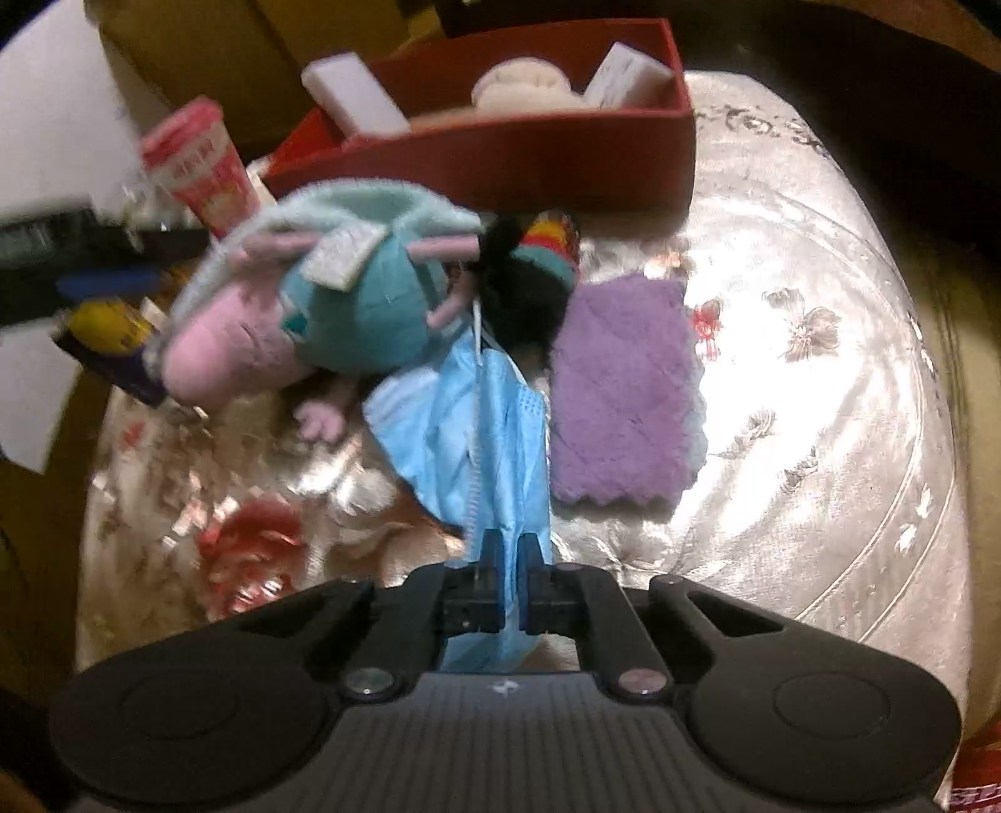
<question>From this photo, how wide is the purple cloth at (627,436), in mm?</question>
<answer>Around 62 millimetres</answer>
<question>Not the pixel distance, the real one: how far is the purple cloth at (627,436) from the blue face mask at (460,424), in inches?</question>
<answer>Around 2.7 inches</answer>
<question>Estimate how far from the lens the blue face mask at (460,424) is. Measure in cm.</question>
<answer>Around 19.8 centimetres</answer>
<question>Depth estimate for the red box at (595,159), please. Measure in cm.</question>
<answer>Around 21.8 centimetres</answer>
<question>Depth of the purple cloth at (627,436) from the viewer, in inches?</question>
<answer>Around 7.1 inches</answer>
